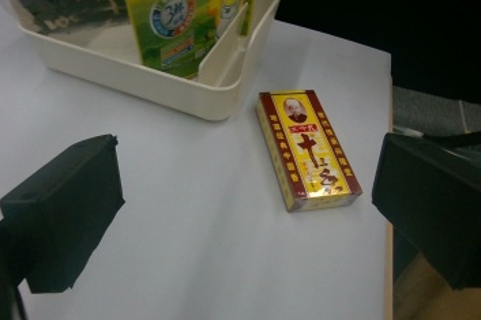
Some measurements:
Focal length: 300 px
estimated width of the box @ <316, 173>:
6 centimeters
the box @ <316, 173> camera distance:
24 centimeters
